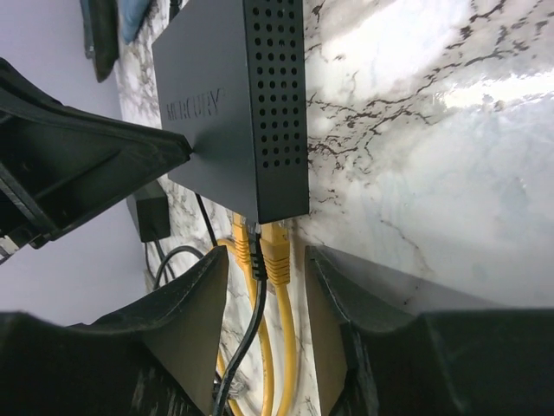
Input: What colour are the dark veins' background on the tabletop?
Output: Mostly white.
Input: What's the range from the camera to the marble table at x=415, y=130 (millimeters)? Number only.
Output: 96
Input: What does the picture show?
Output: A black gripper is near a black network box with cables plugged in, on a marble-patterned surface.
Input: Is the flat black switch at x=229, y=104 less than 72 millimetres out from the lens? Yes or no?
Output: No.
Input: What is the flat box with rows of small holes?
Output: It looks like a network switch or similar networking device.
